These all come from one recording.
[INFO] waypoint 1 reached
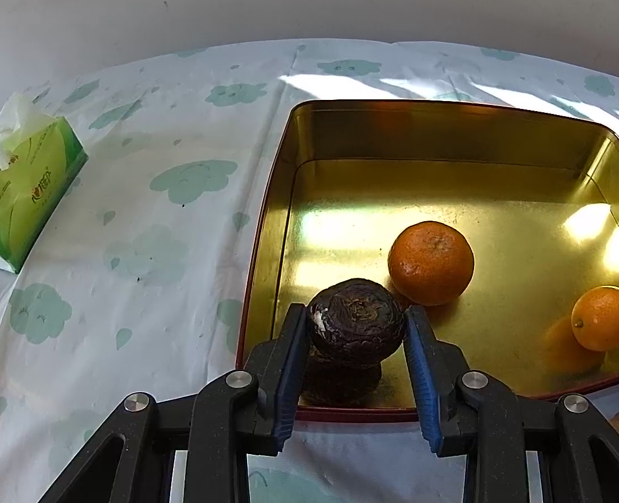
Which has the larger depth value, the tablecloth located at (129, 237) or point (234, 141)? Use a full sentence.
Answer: Seen from the camera, of the tablecloth located at (129, 237) and point (234, 141) the further one is point (234, 141).
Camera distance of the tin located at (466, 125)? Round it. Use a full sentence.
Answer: The tin located at (466, 125) lies at roughly 20cm from the camera.
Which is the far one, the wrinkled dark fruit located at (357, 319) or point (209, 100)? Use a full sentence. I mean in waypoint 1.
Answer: Of the wrinkled dark fruit located at (357, 319) and point (209, 100), the more distant from the viewpoint is point (209, 100).
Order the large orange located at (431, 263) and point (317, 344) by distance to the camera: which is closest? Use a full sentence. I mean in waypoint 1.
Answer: Depth-wise, of the large orange located at (431, 263) and point (317, 344), the nearer is point (317, 344).
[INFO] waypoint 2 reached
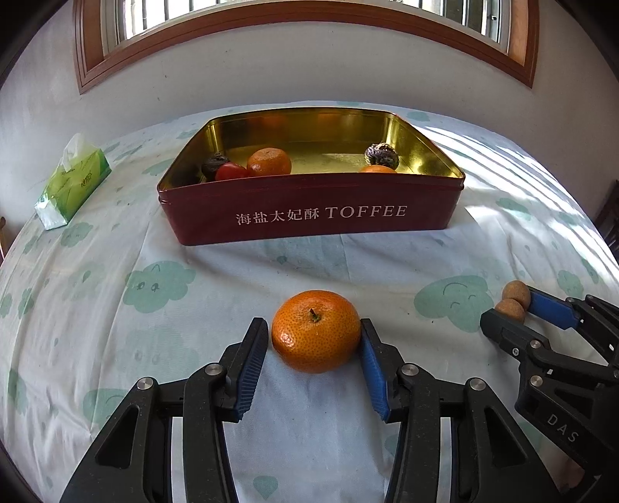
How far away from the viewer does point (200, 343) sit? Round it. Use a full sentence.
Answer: Looking through the camera, point (200, 343) is about 12cm away.
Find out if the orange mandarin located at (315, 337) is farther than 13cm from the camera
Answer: no
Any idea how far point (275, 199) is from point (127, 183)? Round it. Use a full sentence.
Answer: As the crow flies, point (275, 199) to point (127, 183) is 27cm.
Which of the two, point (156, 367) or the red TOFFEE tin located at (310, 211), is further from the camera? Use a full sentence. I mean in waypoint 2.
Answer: When point (156, 367) and the red TOFFEE tin located at (310, 211) are compared by camera distance, the farther is the red TOFFEE tin located at (310, 211).
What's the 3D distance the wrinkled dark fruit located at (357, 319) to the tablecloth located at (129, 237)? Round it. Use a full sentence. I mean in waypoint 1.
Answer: The straight-line distance between the wrinkled dark fruit located at (357, 319) and the tablecloth located at (129, 237) is 18cm.
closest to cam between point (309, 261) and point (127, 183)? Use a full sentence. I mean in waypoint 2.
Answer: Depth-wise, of point (309, 261) and point (127, 183), the nearer is point (309, 261).
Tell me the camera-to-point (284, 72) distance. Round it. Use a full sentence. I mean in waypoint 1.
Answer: The distance between the lens and point (284, 72) is 33cm.
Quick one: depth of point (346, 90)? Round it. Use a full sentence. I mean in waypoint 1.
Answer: Point (346, 90) has a depth from the camera of 30cm.
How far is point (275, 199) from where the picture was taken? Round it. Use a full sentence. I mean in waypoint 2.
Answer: Point (275, 199) appears at a camera distance of 15cm.
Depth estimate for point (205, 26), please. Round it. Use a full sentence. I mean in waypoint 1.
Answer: The distance between the lens and point (205, 26) is 49cm.
